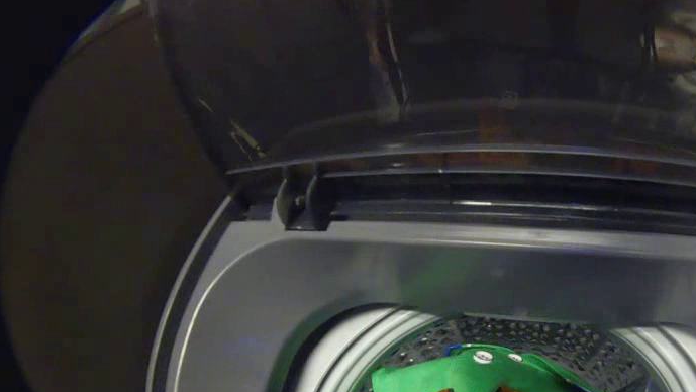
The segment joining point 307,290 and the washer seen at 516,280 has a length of 123 mm.
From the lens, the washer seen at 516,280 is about 124 mm away.
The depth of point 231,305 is 181 mm.
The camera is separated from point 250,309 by 186 mm.
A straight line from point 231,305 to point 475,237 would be 146 mm long.
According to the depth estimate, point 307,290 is 195 mm from the camera.
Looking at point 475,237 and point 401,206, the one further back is point 401,206.
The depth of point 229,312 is 180 mm.
